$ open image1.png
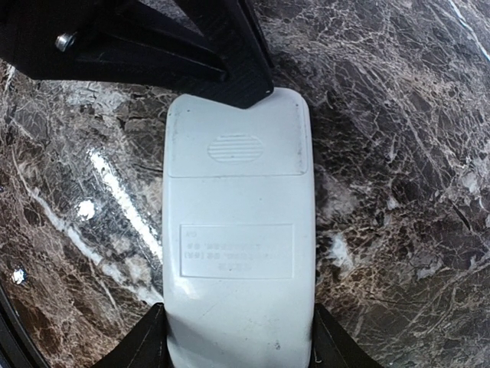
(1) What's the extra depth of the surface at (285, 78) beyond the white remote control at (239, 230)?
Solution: 2.5cm
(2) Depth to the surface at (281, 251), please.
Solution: 8.1cm
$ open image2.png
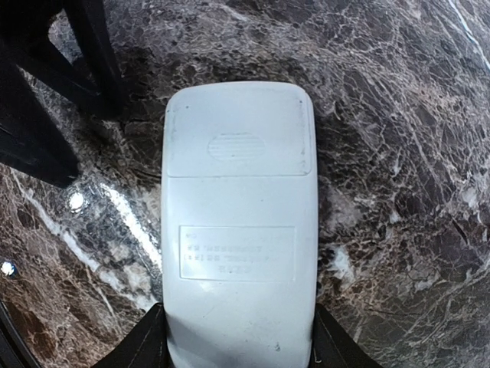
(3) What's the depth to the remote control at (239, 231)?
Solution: 8.2cm
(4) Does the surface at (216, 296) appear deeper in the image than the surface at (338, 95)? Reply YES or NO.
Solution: NO
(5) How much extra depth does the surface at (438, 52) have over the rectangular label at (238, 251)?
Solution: 2.4cm
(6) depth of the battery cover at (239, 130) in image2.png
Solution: 8.6cm
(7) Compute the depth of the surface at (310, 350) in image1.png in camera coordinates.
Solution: 7.8cm
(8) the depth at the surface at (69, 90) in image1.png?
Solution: 11.8cm
